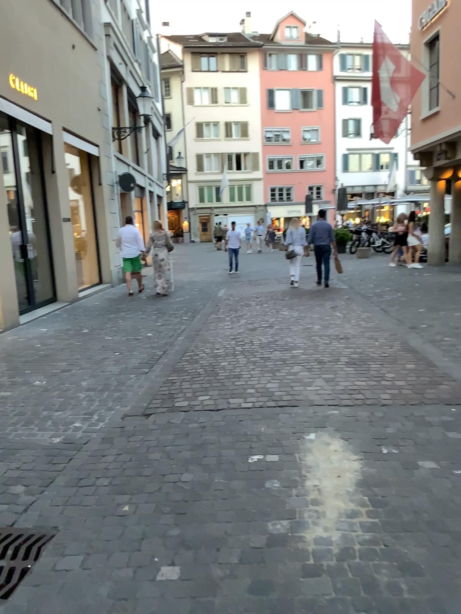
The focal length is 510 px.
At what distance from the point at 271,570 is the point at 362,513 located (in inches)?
22.6

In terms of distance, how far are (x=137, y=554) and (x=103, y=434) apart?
1.42 m

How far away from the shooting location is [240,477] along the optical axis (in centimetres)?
277

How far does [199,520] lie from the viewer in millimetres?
2389

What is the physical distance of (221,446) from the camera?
3203 mm

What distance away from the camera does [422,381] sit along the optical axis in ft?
13.9

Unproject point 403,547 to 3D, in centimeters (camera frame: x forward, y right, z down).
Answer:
(210, 72, 102)

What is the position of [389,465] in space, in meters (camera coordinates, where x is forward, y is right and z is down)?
(2.81, 0.88, 0.91)

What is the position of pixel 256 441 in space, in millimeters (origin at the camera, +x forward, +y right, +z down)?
(3232, 174, 895)

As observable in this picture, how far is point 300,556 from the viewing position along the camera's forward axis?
207 centimetres

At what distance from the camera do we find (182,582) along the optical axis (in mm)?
1977

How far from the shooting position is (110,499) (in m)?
2.66

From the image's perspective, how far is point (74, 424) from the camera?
12.2 feet

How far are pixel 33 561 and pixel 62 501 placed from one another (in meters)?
0.48

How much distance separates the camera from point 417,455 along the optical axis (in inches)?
115

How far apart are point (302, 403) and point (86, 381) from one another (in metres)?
2.05
